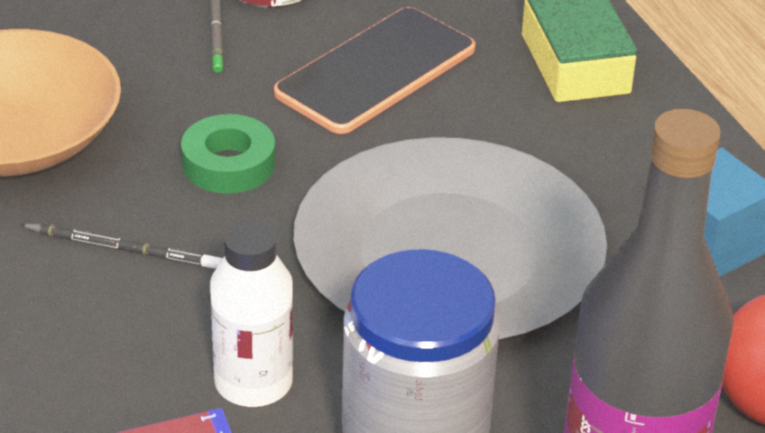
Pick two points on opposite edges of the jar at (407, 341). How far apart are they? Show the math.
Physical size ≈ 8.3 cm
Opposite edges: (344, 340), (497, 343)
Apparent size = √((497 − 344)² + (343 − 340)²) = 153 px
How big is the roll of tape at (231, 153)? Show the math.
Physical size ≈ 6.3 cm
Opposite edges: (182, 153), (274, 153)
Apparent size = 274 − 182 = 92 px
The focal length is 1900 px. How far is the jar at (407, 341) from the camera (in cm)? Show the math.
Distance = focal length × physical size / apparent size = 1900 × 8.3 / 153 = 103.1 cm
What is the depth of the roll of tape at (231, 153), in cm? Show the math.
Distance = focal length × physical size / apparent size = 1900 × 6.3 / 92 = 130.1 cm
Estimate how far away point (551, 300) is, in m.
1.20
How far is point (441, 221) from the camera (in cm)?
127.5
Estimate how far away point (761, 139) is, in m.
2.73
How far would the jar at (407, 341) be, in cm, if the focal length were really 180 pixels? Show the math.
Distance = focal length × physical size / apparent size = 180 × 8.3 / 153 = 9.8 cm
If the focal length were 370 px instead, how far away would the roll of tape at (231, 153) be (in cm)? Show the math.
Distance = focal length × physical size / apparent size = 370 × 6.3 / 92 = 25.3 cm
